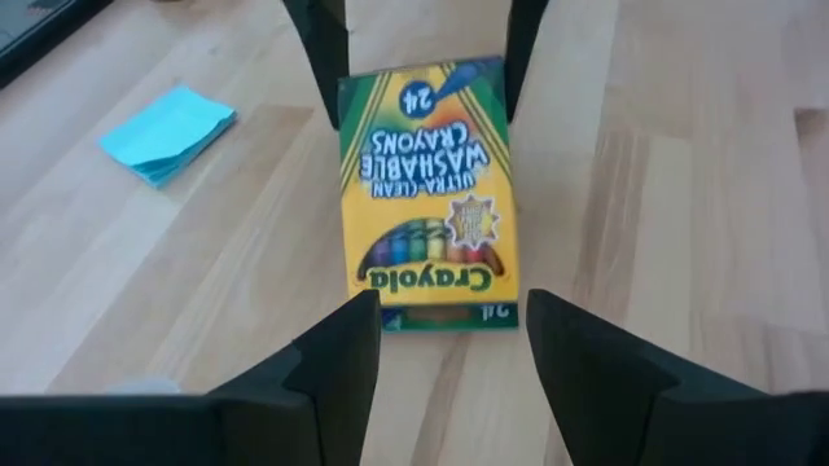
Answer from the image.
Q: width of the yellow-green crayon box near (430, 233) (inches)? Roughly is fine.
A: 3
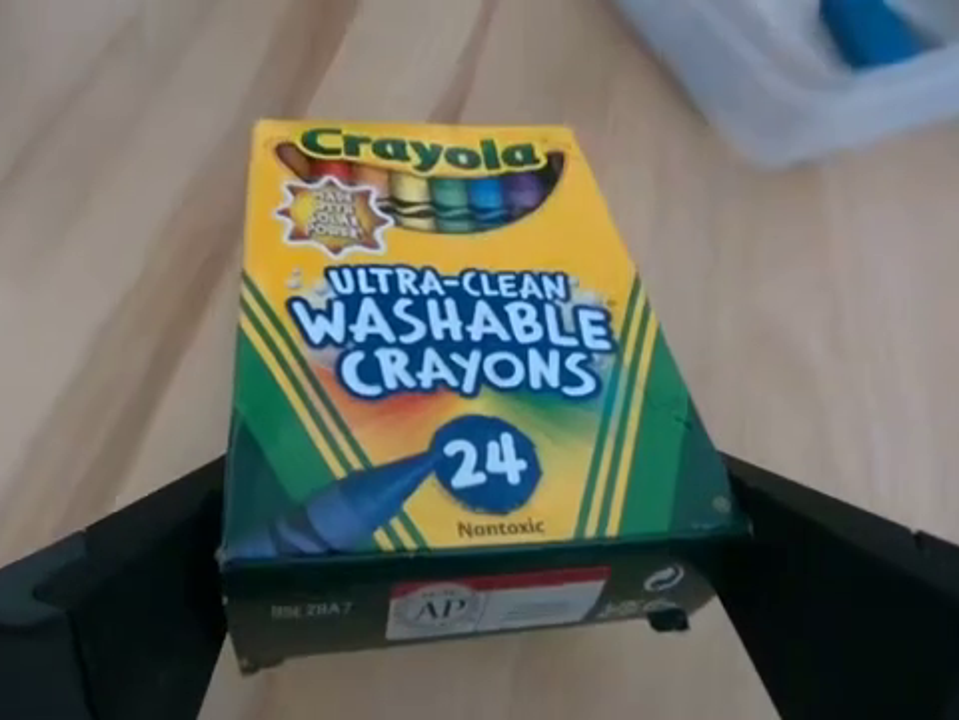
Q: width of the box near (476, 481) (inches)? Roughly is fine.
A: 3
